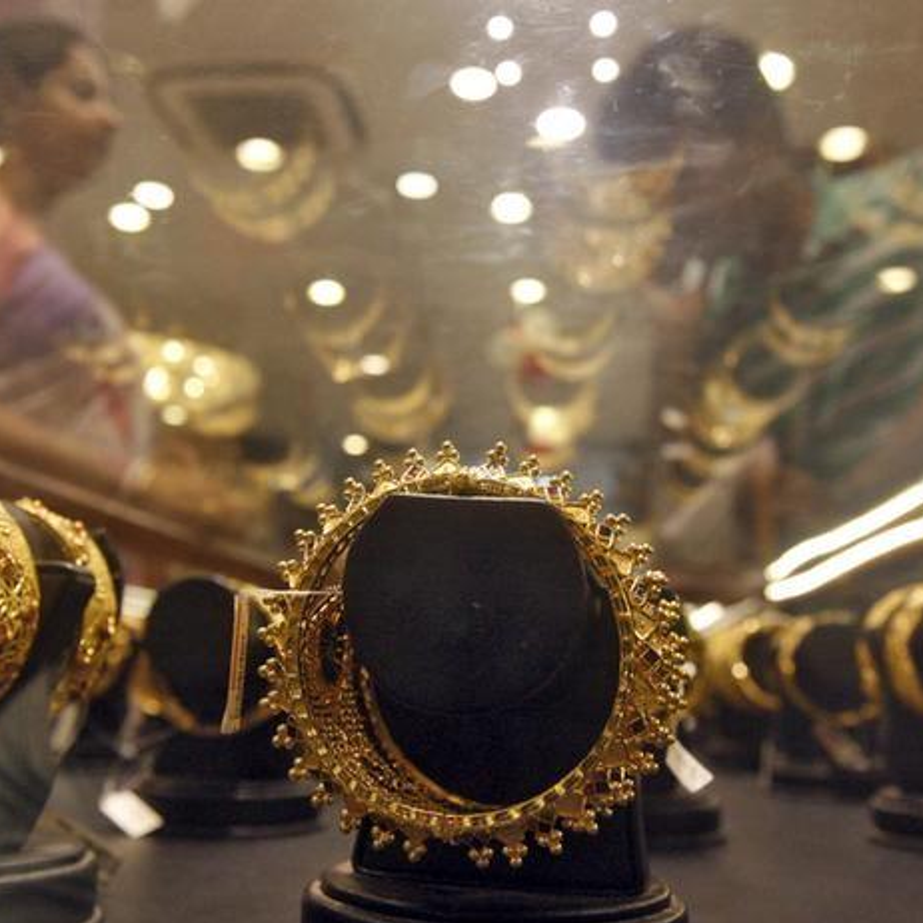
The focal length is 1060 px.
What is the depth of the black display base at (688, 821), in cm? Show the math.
Endpoints: (643, 821), (723, 821)
True size: about 3.1 cm
Size in the image = 723 - 643 = 80 px
Depth = focal length * true size / size in the image = 1060 * 3.1 / 80 = 41.1 cm
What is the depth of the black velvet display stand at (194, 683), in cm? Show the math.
Endpoints: (173, 580), (250, 836)
True size: about 10.1 cm
Size in the image = sqrt((250 - 173)^2 + (836 - 580)^2) = 267 px
Depth = focal length * true size / size in the image = 1060 * 10.1 / 267 = 40.1 cm
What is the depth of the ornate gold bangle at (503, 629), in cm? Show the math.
Endpoints: (261, 669), (692, 669)
True size: about 8.4 cm
Size in the image = 692 - 261 = 431 px
Depth = focal length * true size / size in the image = 1060 * 8.4 / 431 = 20.7 cm
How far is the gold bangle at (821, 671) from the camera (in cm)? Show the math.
Endpoints: (834, 614), (834, 727)
True size: about 6.3 cm
Size in the image = 727 - 614 = 113 px
Depth = focal length * true size / size in the image = 1060 * 6.3 / 113 = 59.1 cm
